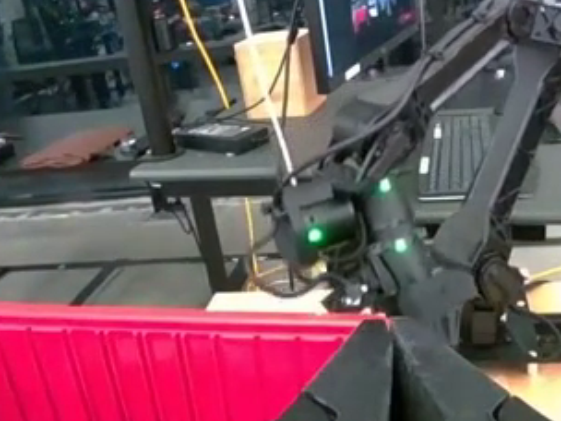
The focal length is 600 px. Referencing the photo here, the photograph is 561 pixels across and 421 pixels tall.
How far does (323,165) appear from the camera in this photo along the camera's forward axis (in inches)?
22.13

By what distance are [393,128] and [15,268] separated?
3.028 metres

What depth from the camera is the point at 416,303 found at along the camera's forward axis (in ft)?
1.706

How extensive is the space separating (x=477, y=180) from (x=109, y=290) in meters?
2.386

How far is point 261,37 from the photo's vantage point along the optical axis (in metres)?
1.294

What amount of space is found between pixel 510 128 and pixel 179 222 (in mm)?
2844

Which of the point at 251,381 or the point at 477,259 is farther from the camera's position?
the point at 477,259

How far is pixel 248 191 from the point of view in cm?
104.5

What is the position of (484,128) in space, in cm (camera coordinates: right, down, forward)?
(42.9, -17.1, 122.8)

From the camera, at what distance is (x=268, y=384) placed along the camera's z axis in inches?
18.92

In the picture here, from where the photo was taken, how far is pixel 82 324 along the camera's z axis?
1.631ft

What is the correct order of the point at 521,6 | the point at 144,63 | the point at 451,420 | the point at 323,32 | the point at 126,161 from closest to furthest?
the point at 451,420
the point at 521,6
the point at 323,32
the point at 144,63
the point at 126,161

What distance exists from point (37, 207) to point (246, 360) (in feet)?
12.357

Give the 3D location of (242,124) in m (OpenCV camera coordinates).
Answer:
(-0.072, -0.170, 1.221)

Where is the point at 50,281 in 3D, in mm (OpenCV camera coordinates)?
(-1104, 349, 2982)

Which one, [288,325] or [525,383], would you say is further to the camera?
[525,383]

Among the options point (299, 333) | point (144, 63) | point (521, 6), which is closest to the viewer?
point (299, 333)

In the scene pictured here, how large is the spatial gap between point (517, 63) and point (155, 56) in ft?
2.336

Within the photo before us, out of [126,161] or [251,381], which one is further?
[126,161]

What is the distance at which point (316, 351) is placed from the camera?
0.461 m

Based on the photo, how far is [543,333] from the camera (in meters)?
0.696

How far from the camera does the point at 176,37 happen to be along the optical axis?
3.302 meters

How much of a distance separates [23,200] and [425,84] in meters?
3.804
